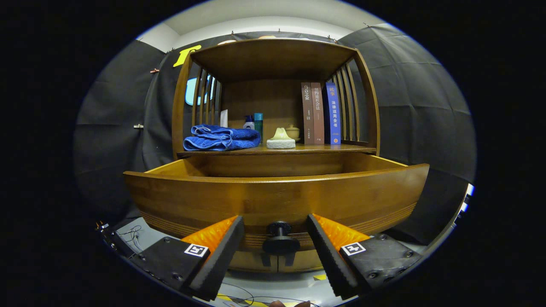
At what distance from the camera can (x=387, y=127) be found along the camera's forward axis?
2.229 ft

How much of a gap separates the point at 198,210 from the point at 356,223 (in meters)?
0.197

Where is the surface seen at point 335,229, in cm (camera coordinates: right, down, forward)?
(5.1, 7.0, 9.9)

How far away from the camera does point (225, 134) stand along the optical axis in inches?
13.19

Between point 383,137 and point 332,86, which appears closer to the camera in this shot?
point 332,86

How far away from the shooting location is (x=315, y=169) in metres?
0.438

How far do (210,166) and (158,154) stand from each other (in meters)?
0.915

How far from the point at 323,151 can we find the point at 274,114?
1.325 feet

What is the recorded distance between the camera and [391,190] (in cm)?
13.7

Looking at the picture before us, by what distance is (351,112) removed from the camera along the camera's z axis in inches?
16.62

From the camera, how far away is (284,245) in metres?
0.106

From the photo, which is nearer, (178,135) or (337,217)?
(337,217)

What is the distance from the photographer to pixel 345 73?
1.316 feet

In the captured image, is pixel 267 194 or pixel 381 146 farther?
pixel 381 146

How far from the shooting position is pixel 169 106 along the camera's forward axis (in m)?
0.822

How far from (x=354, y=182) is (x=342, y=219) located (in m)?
0.055

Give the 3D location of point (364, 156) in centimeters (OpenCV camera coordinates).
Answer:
(24.3, -0.8, 33.3)
